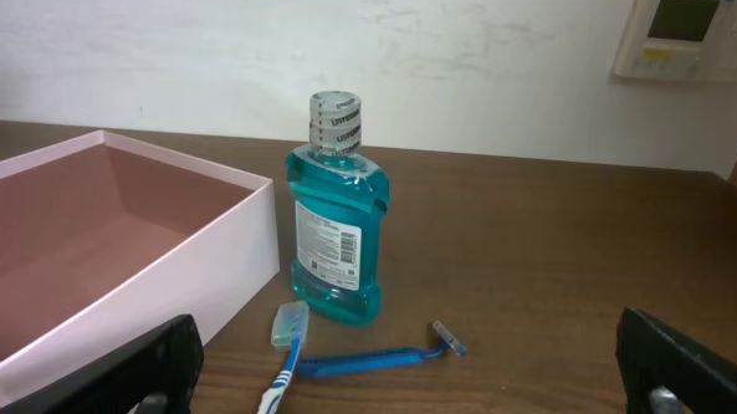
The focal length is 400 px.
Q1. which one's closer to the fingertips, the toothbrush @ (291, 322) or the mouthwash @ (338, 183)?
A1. the mouthwash

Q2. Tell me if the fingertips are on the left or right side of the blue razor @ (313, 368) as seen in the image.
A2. right

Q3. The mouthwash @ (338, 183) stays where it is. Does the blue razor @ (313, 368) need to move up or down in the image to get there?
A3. up

